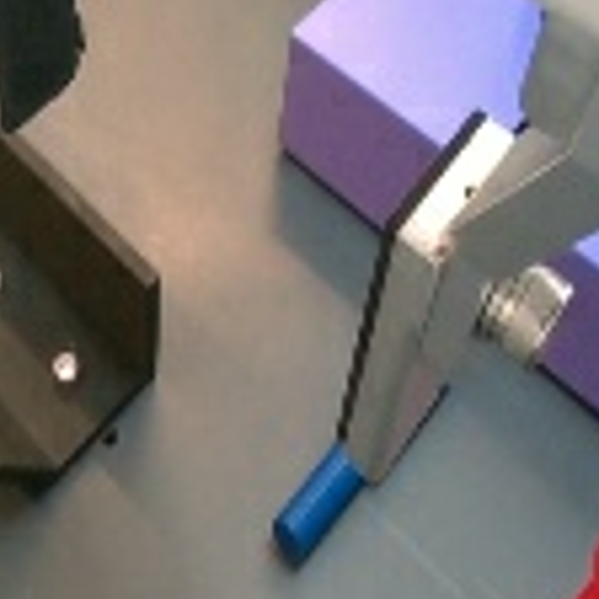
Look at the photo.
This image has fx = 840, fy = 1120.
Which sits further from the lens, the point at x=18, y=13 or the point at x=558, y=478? the point at x=558, y=478
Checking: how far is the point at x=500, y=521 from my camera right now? 0.345 meters
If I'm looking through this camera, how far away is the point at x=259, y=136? 0.436 meters
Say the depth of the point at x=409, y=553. 0.331 meters
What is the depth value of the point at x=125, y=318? 0.335 meters
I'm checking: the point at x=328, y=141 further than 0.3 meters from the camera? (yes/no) yes
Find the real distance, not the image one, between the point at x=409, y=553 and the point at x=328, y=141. 0.153 meters
